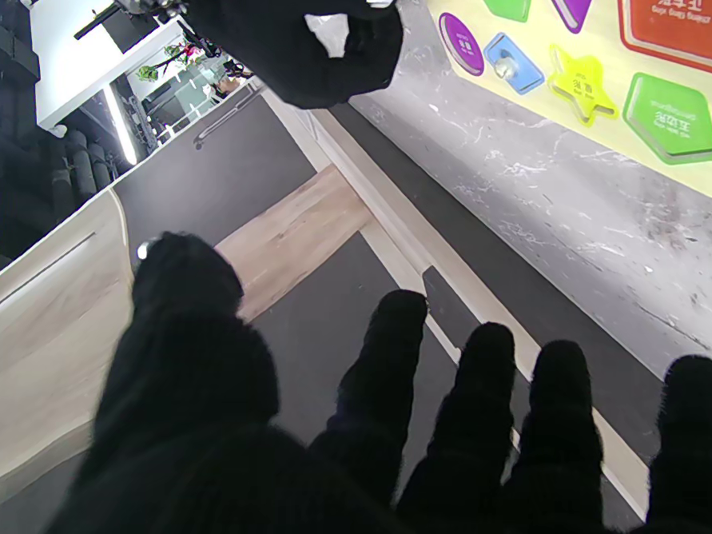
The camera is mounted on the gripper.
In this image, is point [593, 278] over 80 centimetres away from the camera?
nope
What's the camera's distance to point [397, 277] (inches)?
Point [397, 277] sits about 26.1 inches away.
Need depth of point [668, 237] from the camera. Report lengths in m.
Maybe 0.250 metres.
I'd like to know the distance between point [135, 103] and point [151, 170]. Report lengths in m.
~3.308 metres
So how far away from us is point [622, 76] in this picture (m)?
The camera is 0.189 metres from point [622, 76].
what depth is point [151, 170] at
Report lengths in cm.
About 111.1 centimetres from the camera.
